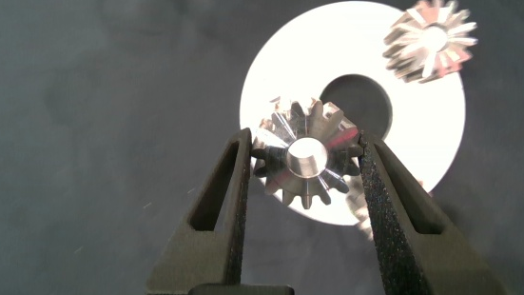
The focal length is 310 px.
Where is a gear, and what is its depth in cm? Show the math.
Pixel: (307, 147)
Opposite edges: (304, 112), (310, 206)
Apparent size = √((310 − 304)² + (206 − 112)²) = 94 px
Actual size ≈ 3.6 cm
Depth = focal length × actual size / apparent size = 310 × 3.6 / 94 = 11.9 cm
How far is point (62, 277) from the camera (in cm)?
20.3
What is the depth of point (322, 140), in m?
0.11
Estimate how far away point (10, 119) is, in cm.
19.5
